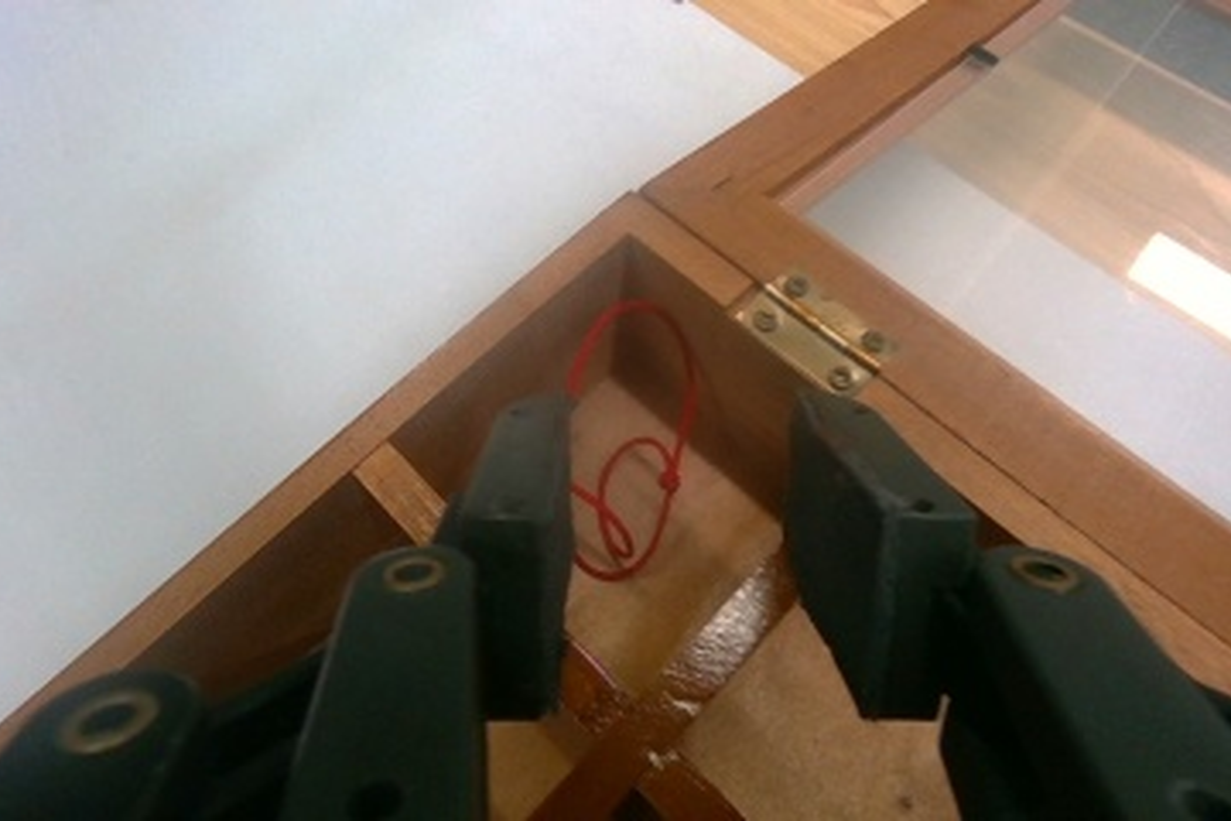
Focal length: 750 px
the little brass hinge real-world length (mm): 24
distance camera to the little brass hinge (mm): 126
